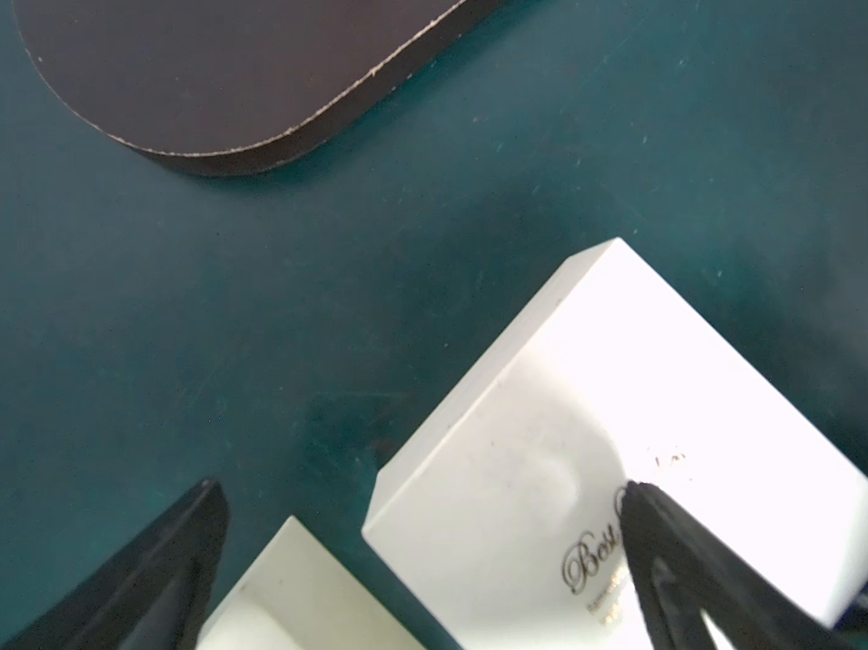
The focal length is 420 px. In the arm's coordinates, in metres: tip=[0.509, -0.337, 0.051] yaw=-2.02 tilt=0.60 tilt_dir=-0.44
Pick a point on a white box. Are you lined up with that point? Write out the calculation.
White box: at (610, 391)
Where the gripper would land if it went straight down: (428, 508)
Error right in the image ≈ 0.044 m
Error up in the image ≈ 0.024 m
Image right, in the arm's axes = (cos(yaw), sin(yaw)) = (cos(-2.02), sin(-2.02)) = (-0.434, -0.901)
Image up, in the arm's axes = (-sin(yaw), cos(yaw)) = (0.901, -0.434)
Move = error right * image right + error up * image up = 0.044 * (-0.434, -0.901) + 0.024 * (0.901, -0.434) = (0.003, -0.050) m
Goal = tip + move = (0.509, -0.337) + (0.003, -0.050) = (0.512, -0.387) m
Length of the move = sqrt(0.003^2 + (-0.050)^2) = 0.050 m
Lined up (within 0.02 m)? 0.050 >= 0.02, so no
